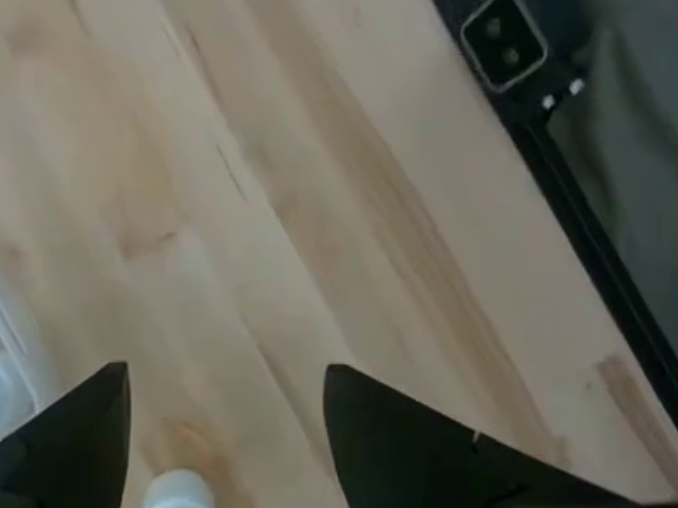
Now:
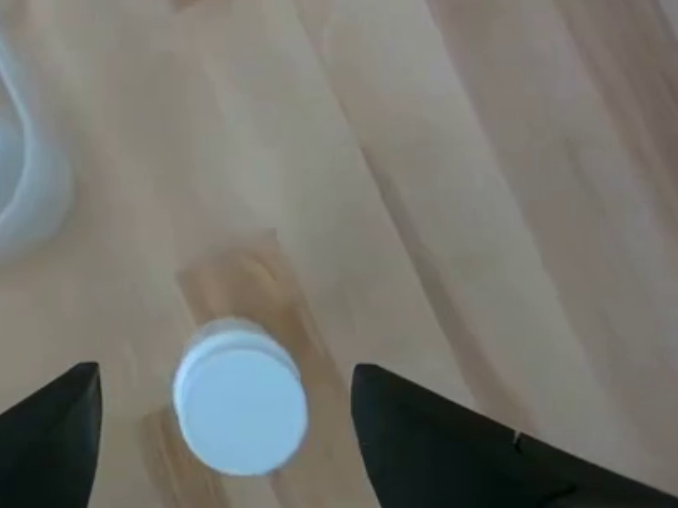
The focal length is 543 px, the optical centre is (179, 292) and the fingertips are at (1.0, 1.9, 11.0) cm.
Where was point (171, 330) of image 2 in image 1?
[134, 482]
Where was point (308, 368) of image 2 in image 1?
[232, 502]
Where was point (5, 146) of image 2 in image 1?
[16, 384]
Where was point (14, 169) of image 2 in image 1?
[21, 396]
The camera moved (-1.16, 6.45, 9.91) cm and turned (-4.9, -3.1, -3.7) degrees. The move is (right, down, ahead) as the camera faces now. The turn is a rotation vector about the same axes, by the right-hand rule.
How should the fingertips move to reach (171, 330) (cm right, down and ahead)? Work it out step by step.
Same point in image 1: (134, 482)
Lens distortion: small
Corrected for the turn = (134, 482) rotated by (4.9, 3.1, 3.7) degrees = (154, 428)
Shift in y = 428 − 330 = 98 px
Pixels from centre = 428 − 292 = 136 px
Depth = (focal length × move down − pixels from centre × move ahead) ÷ shift = (543 × 6.45 − 136 × 9.91) ÷ 98 = (3502.35 − 1347.76) ÷ 98 = 2154.59 ÷ 98 = 22.0 cm
Right of the camera = (x − centre x) × depth ÷ focal length = (171 − 179) × 22.0 ÷ 543 = -0.3 cm
Down from the camera = (y − centre y) × depth ÷ focal length = (330 − 292) × 22.0 ÷ 543 = 1.5 cm
Offset = (right, down, depth) − fingertips = (-0.3, 1.5, 22.0) − (1.0, 1.9, 11.0) = (-1.3, -0.4, 11.0) cm
Between the fingers? no
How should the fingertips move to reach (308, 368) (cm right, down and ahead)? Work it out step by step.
Same point in image 1: (232, 502)
Lens distortion: small
Corrected for the turn = (232, 502) rotated by (4.9, 3.1, 3.7) degrees = (248, 455)
Shift in y = 455 − 368 = 87 px
Pixels from centre = 455 − 292 = 163 px
Depth = (focal length × move down − pixels from centre × move ahead) ÷ shift = (543 × 6.45 − 163 × 9.91) ÷ 87 = (3502.35 − 1615.33) ÷ 87 = 1887.02 ÷ 87 = 21.7 cm
Right of the camera = (x − centre x) × depth ÷ focal length = (308 − 179) × 21.7 ÷ 543 = 5.2 cm
Down from the camera = (y − centre y) × depth ÷ focal length = (368 − 292) × 21.7 ÷ 543 = 3.0 cm
Offset = (right, down, depth) − fingertips = (5.2, 3.0, 21.7) − (1.0, 1.9, 11.0) = (4.2, 1.1, 10.7) cm
Between the fingers? no
